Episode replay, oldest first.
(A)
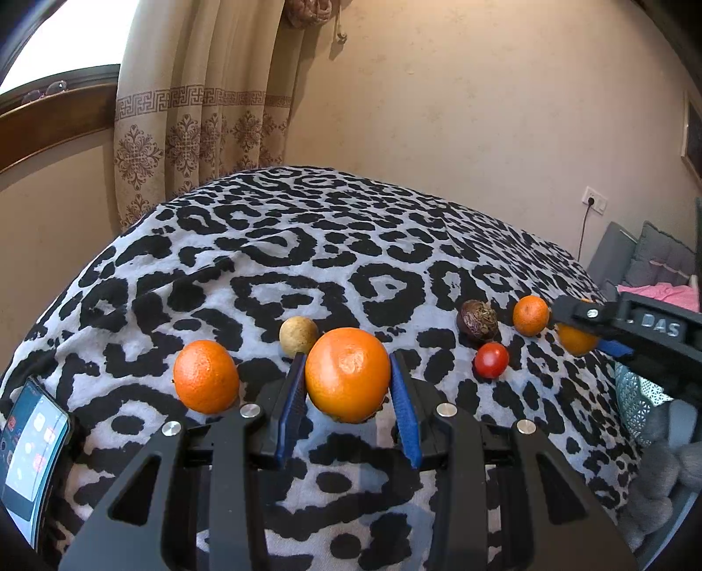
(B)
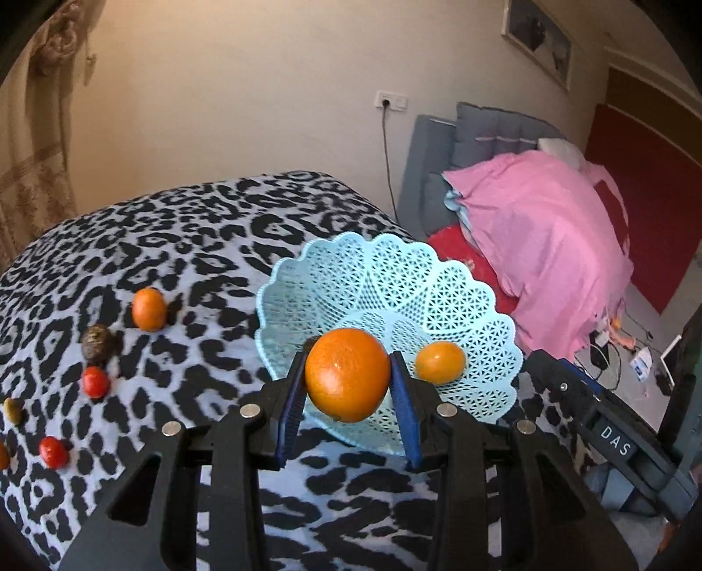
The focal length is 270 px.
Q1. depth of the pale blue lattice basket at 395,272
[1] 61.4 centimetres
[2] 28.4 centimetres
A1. [2]

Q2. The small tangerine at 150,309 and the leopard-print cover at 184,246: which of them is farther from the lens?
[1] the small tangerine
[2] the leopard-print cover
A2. [2]

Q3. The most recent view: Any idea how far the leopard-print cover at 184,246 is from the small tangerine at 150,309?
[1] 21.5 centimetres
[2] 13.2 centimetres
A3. [2]

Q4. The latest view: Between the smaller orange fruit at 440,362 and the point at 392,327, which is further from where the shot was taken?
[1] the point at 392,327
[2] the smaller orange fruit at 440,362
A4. [1]

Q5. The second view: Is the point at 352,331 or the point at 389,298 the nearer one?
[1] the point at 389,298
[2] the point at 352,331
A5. [2]

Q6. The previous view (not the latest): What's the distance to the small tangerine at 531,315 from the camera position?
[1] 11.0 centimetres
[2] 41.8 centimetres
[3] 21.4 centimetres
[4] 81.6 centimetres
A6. [3]

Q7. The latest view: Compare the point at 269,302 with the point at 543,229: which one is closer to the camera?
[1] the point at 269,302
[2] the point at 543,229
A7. [1]

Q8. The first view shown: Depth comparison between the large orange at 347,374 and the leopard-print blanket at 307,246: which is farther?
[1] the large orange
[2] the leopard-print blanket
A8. [2]

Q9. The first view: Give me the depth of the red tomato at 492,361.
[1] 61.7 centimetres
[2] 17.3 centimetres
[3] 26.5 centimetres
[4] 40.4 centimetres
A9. [2]

